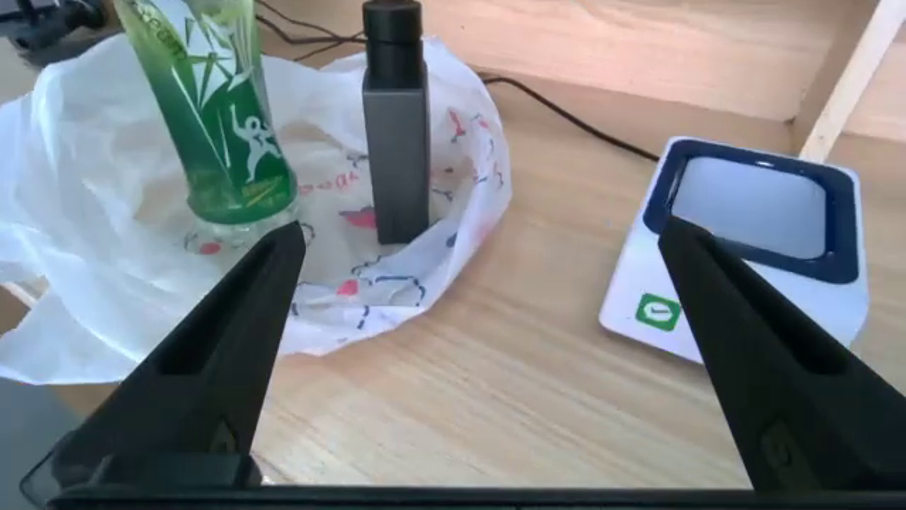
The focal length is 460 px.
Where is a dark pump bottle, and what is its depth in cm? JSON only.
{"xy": [395, 125], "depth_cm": 25.7}
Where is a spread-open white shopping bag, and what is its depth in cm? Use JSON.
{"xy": [85, 170], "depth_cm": 24.3}
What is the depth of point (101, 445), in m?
0.06
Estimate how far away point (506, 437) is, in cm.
22.6
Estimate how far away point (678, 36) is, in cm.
45.7
